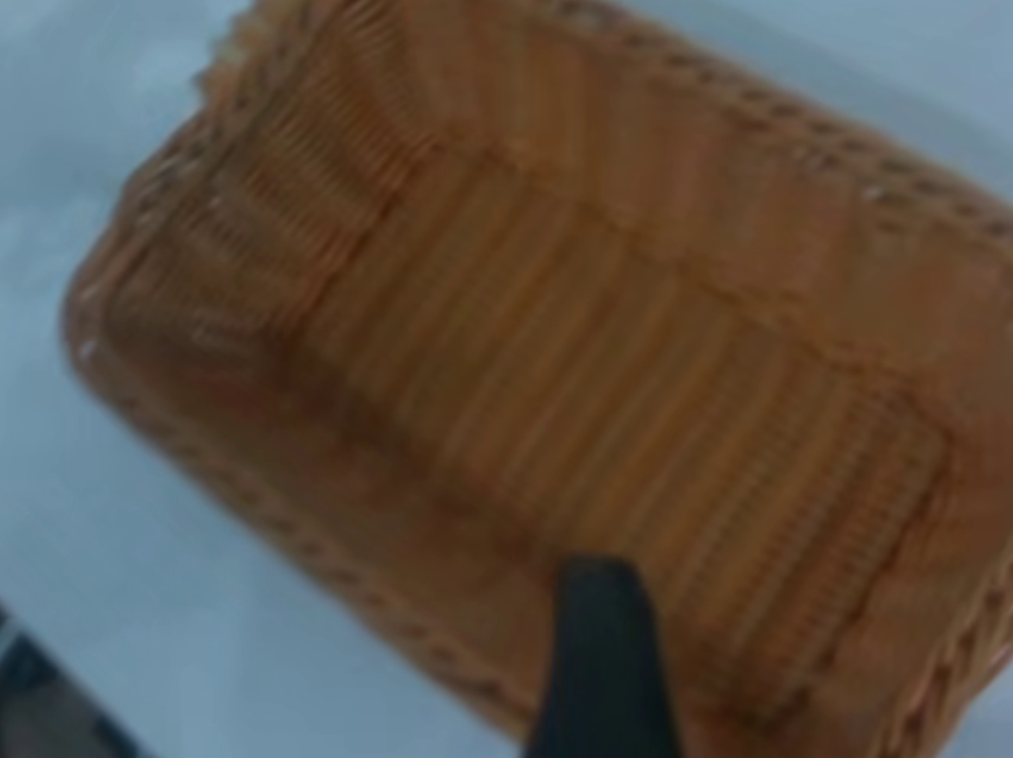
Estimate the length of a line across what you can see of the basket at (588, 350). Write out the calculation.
Physical span ≈ 20.3 cm
Opposite edges: (429, 672), (765, 83)
Span in the image = √((765 - 429)² + (672 - 83)²) = 678 px
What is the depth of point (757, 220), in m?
0.437
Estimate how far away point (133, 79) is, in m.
0.563
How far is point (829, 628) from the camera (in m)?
0.425
